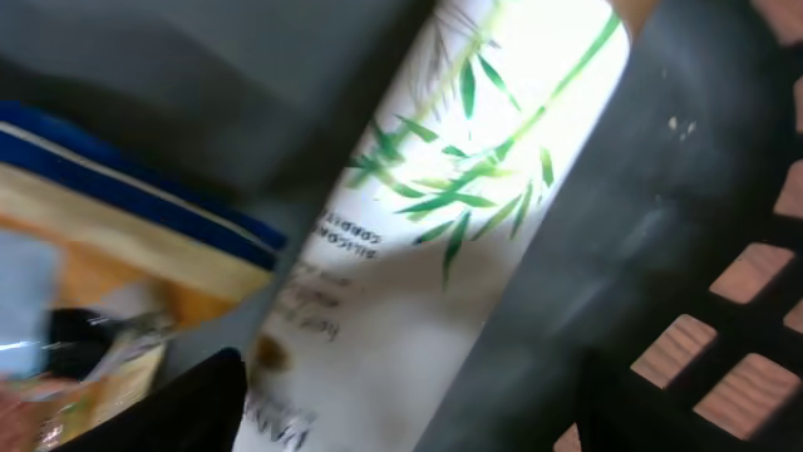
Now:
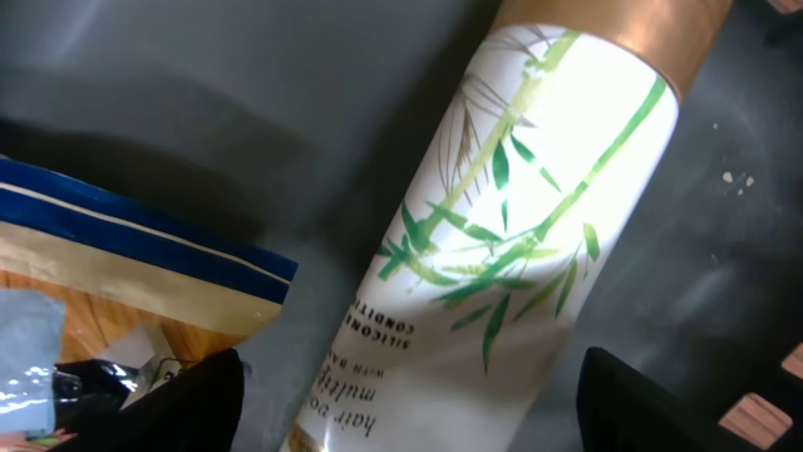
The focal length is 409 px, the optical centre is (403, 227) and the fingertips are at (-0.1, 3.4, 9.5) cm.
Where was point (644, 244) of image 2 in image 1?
[594, 186]
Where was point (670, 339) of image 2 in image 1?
[618, 273]
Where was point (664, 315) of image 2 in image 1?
[613, 251]
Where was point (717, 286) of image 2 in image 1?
[659, 224]
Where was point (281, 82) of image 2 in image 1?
[255, 24]
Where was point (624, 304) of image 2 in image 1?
[572, 240]
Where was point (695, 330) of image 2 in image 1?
[640, 264]
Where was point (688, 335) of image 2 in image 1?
[634, 269]
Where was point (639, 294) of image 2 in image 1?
[589, 233]
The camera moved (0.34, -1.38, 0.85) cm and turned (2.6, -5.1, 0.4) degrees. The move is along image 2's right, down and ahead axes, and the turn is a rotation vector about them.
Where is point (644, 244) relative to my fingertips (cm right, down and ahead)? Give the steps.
Match in image 1: (594, 186)
Lens distortion: small
Without the rotation = (594, 186) rotated by (-2.6, 5.1, -0.4) degrees = (639, 202)
Parallax in y = 202 - 244 = -42 px
Pixels from centre = 202 - 227 = -25 px
Depth = (focal length * move down - pixels from centre * move ahead) / parallax = (409 * (-1.38) - (-25) * 0.85) / (-42) = (-564.42 - (-21.25)) / (-42) = -543.17 / (-42) = 12.9 cm
Right of the camera = (x - centre x) * depth / focal length = (644 - 403) * 12.9 / 409 = 7.6 cm
Down from the camera = (y - centre y) * depth / focal length = (244 - 227) * 12.9 / 409 = 0.5 cm
Offset = (right, down, depth) - fingertips = (7.6, 0.5, 12.9) - (-0.1, 3.4, 9.5) = (7.7, -2.9, 3.4) cm
Would closing now pinch that exact spot? no
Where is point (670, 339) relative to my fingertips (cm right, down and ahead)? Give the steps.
Match in image 1: (618, 273)
Lens distortion: small
Without the rotation = (618, 273) rotated by (-2.6, 5.1, -0.4) degrees = (669, 293)
Parallax in y = 293 - 339 = -46 px
Pixels from centre = 293 - 227 = 66 px
Depth = (focal length * move down - pixels from centre * move ahead) / parallax = (409 * (-1.38) - 66 * 0.85) / (-46) = (-564.42 - 56.1) / (-46) = -620.52 / (-46) = 13.5 cm
Right of the camera ~ 9.0 cm
Down from the camera ~ 3.8 cm
Offset = (right, down, depth) - fingertips = (9.0, 3.8, 13.5) - (-0.1, 3.4, 9.5) = (9.1, 0.4, 4.0) cm
Would closing now pinch that exact spot? no
